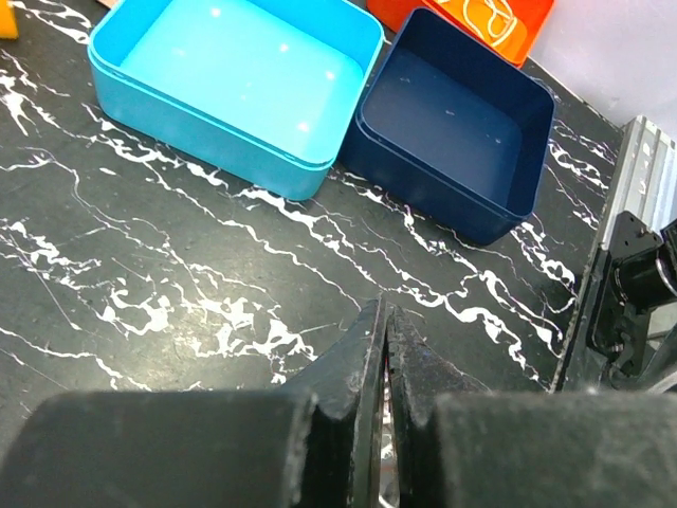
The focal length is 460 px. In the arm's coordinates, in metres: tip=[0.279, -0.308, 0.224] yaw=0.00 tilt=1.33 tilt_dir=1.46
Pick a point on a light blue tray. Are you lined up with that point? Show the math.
Light blue tray: at (233, 76)
Where the gripper would land if it went straight down: (261, 395)
Error right in the image ~ -0.059 m
Error up in the image ~ 0.268 m
Image right, in the arm's axes = (cos(yaw), sin(yaw)) = (cos(0.00), sin(0.00)) = (1.000, 0.000)
Image up, in the arm's axes = (-sin(yaw), cos(yaw)) = (0.000, 1.000)
Move = error right * image right + error up * image up = -0.059 * (1.000, 0.000) + 0.268 * (0.000, 1.000) = (-0.059, 0.268) m
Target = tip + move = (0.279, -0.308) + (-0.059, 0.268) = (0.220, -0.040) m
Length of the move = sqrt((-0.059)**2 + 0.268**2) = 0.274 m
Lined up (within 0.02 m)? 0.274 >= 0.02, so no
